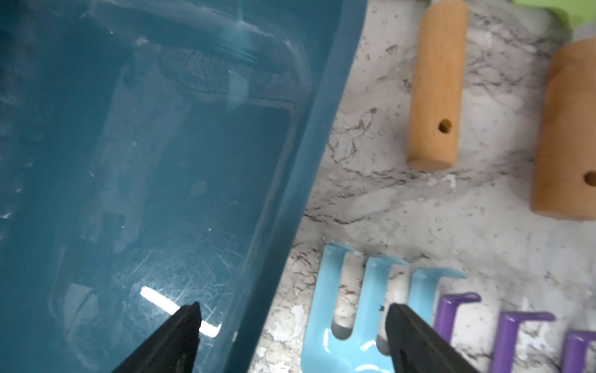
Does the camera see the purple-tined rake seen at (513,341) from a shorter distance than point (21,283)?

yes

Do you think point (338,44) or point (193,287) is closer to the camera?

point (338,44)

More than 9 cm between the camera and the pale blue hand rake seen at (358,323)?

yes

Is point (413,276) in excess of 9.6 cm from the lens?

yes

From the viewpoint of this shot, is point (498,32) under 20 cm away?

yes

Compute the depth of point (421,32) in camera coordinates. Roughly is fine.

13 cm

Less than 6 cm between the lens and point (203,134)?

no

Next, the distance between the purple-tined rake seen at (513,341) and the pale blue hand rake seen at (358,323). Roughly is fine.

8 cm

